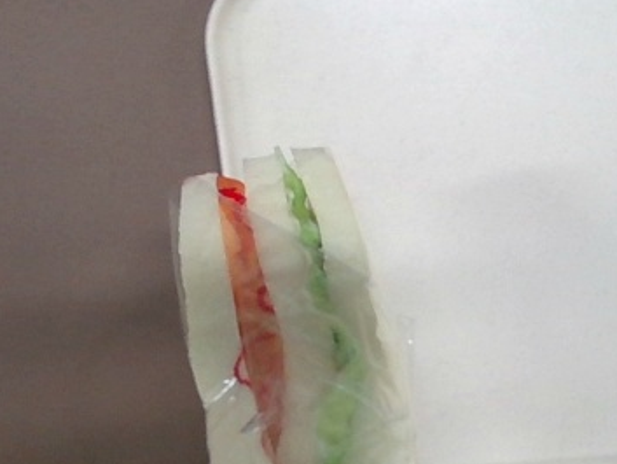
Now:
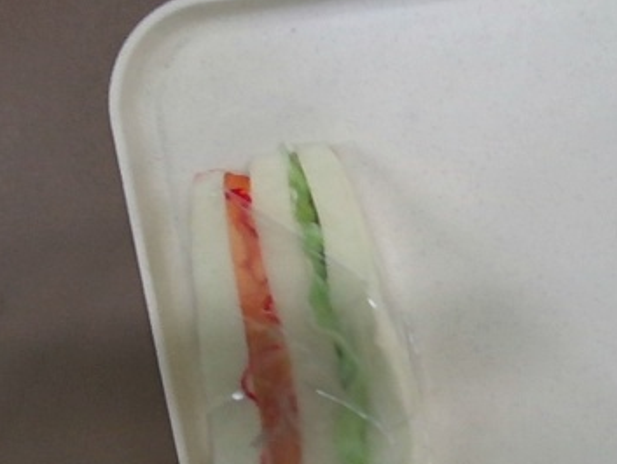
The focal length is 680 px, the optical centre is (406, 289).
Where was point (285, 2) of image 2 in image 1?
out of view
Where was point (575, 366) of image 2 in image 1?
[522, 246]
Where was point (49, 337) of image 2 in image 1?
[148, 204]
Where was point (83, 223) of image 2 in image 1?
[177, 122]
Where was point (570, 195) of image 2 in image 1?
[525, 122]
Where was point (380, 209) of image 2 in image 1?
[391, 124]
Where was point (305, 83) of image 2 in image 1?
[343, 30]
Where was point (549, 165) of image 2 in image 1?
[512, 100]
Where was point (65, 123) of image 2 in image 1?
[169, 48]
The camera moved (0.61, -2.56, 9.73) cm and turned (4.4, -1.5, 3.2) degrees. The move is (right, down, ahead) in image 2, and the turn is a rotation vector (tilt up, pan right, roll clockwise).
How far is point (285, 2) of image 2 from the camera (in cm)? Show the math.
Match in image 1: out of view, so can't triangulate
Estimated depth ≈ 21.2 cm
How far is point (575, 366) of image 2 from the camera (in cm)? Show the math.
Match in image 1: (522, 246)
Lens distortion: small
Without the rotation = (522, 246) rotated by (-4.4, 1.5, -3.2) degrees = (539, 291)
Shift in y = 291 - 366 = -75 px
Pixels from centre = 291 - 289 = 2 px
Depth = (focal length × move down - pixels from centre × move ahead) / shift = (680 × (-2.56) - 2 × 9.73) / (-75) = (-1740.8 - 19.46) / (-75) = -1760.26 / (-75) = 23.5 cm
